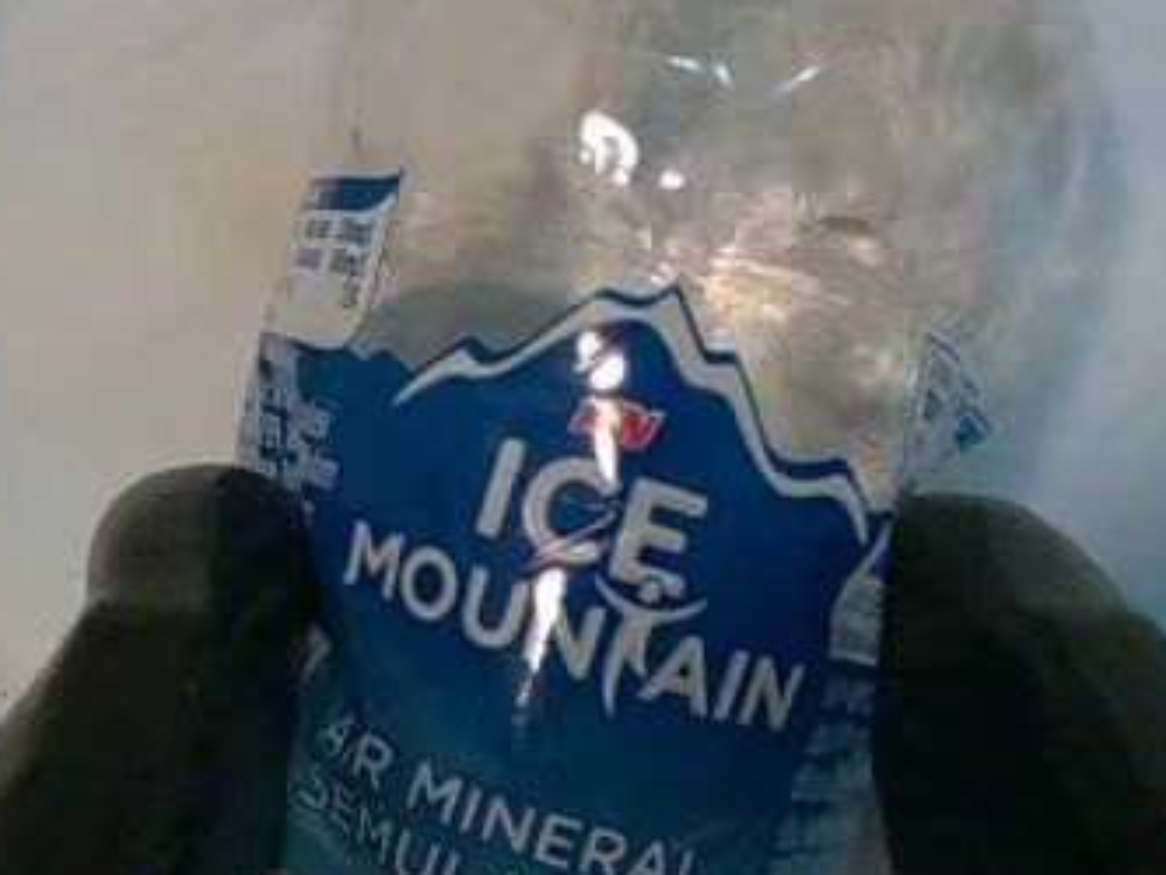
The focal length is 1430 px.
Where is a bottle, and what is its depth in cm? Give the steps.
Position in the image: (691, 204)
Edge pixels: (266, 330), (918, 479)
Apparent size = √((918 − 266)² + (479 − 330)²) = 669 px
Real size ≈ 4.6 cm
Distance = focal length × real size / apparent size = 1430 × 4.6 / 669 = 9.8 cm
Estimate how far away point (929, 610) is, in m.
0.085
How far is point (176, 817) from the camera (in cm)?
6.6
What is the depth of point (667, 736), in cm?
8.8
